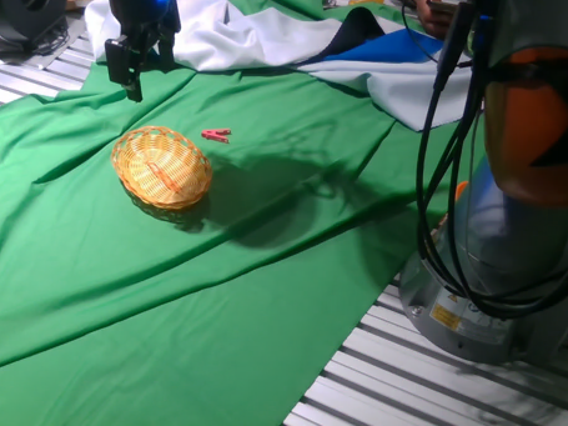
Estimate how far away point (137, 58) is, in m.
0.760
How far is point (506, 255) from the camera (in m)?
0.651
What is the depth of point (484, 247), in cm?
66.2
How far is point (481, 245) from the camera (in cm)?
66.4
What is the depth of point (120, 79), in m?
0.754
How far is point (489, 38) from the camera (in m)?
0.498
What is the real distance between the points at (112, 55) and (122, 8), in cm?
6.0
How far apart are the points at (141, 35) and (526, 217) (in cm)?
50.4
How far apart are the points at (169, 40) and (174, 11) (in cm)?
4.0
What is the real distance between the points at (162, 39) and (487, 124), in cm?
48.3
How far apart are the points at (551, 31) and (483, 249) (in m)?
0.282
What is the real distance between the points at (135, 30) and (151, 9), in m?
0.037
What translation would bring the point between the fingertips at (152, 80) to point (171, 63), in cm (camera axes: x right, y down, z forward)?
2.5, -3.0, 1.9
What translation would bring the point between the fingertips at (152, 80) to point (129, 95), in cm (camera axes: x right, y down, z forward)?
-2.8, 2.9, -4.0
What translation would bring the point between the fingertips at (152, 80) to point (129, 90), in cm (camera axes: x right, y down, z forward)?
-2.6, 2.4, -4.9
